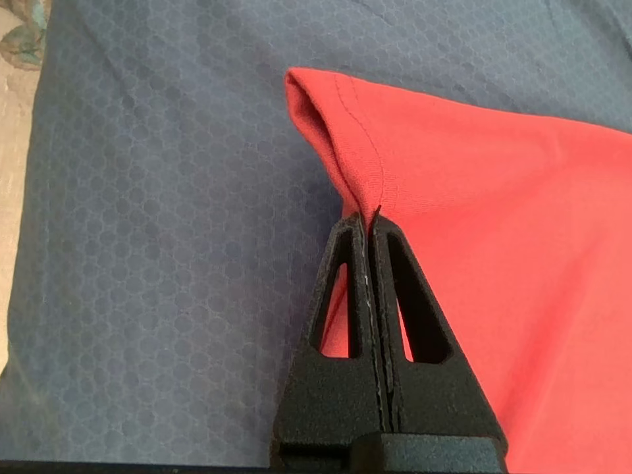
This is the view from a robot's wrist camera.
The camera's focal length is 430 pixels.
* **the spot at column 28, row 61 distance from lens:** 709 millimetres
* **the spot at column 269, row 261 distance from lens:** 172 millimetres
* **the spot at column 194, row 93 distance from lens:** 179 millimetres
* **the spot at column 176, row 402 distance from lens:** 161 millimetres
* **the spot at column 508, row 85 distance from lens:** 221 millimetres
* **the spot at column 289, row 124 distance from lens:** 184 millimetres
